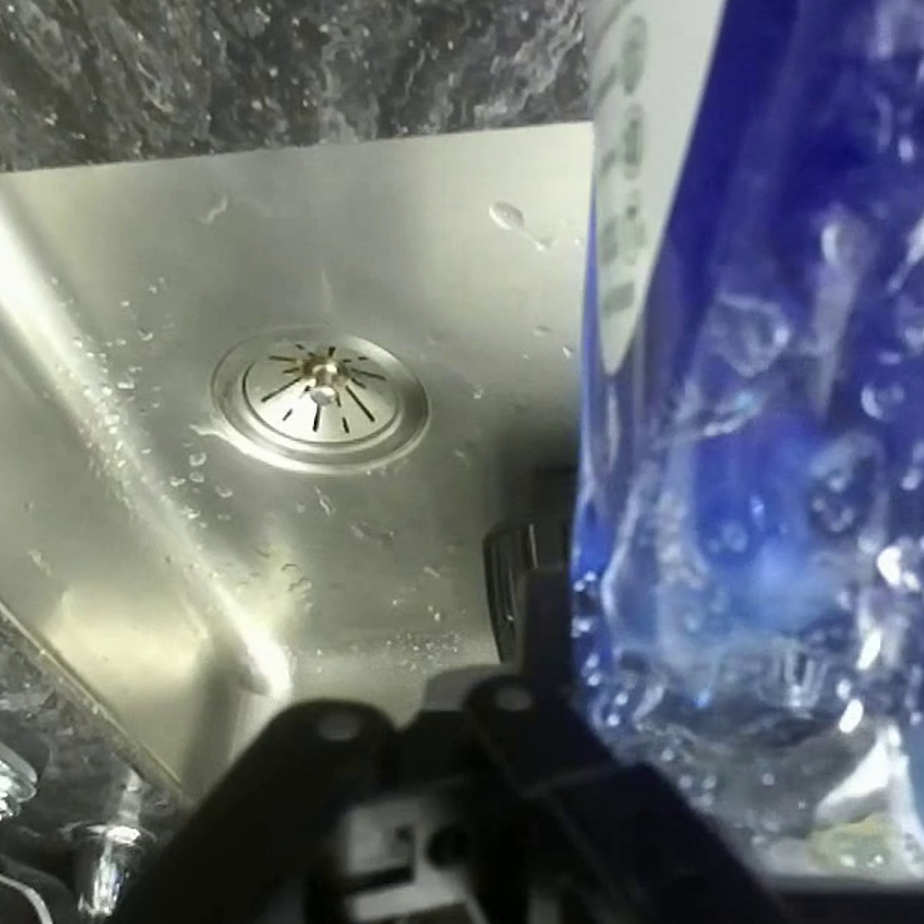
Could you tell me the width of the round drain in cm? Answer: The round drain is roughly 11.1 centimetres across.
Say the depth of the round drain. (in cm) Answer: From where the picture was taken, the round drain is about 59.9 centimetres away.
